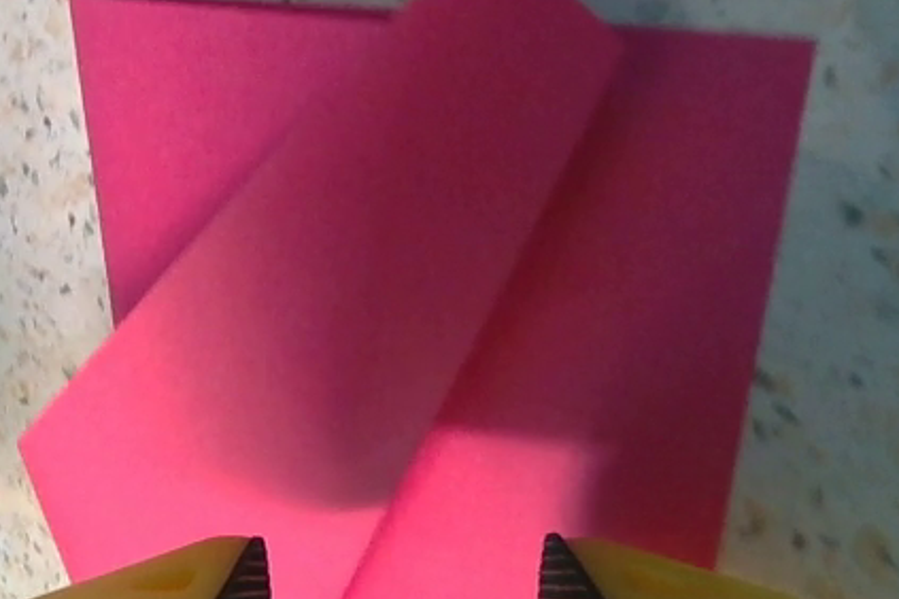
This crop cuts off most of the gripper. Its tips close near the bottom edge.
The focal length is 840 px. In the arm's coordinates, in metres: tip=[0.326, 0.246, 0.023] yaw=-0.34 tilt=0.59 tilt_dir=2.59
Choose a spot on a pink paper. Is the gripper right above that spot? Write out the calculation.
Pink paper: pixel (266, 394)
Going straight down, the gripper lands at: (466, 515)
Error right in the image ≈ -0.026 m
Error up in the image ≈ 0.012 m
Image right, in the arm's axes = (cos(yaw), sin(yaw)) = (cos(-0.34), sin(-0.34)) = (0.943, -0.333)
Image up, in the arm's axes = (-sin(yaw), cos(yaw)) = (0.333, 0.943)
Move = error right × image right + error up × image up = -0.026 × (0.943, -0.333) + 0.012 × (0.333, 0.943) = (-0.021, 0.020) m
Target = tip + move = (0.326, 0.246) + (-0.021, 0.020) = (0.305, 0.266) m
Length of the move = √((-0.021)² + 0.020²) = 0.029 m
Lined up (within 0.02 m)? 0.029 ≥ 0.02, so no
